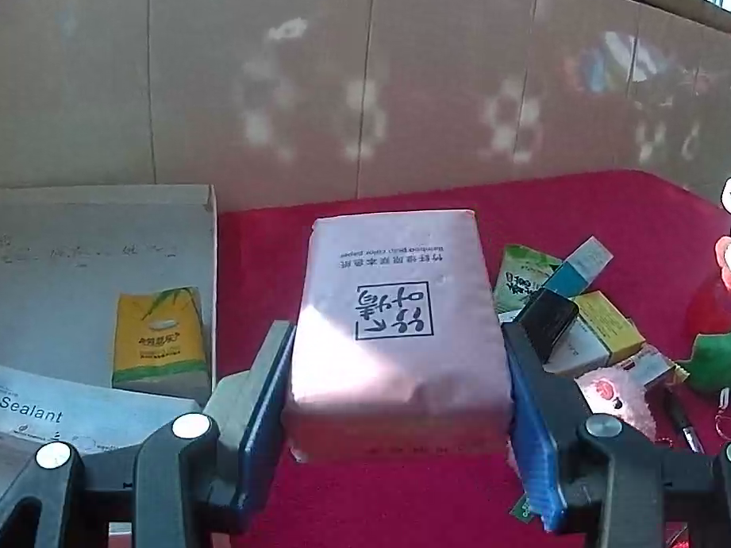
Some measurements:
- In this image, which is closer: the white cardboard tray or the pink box at (400, 366)?
A) the pink box
B) the white cardboard tray
- A
- Is the pink box at (400, 366) small enough across to fit a 4 inches opening?
A) No
B) Yes
- B
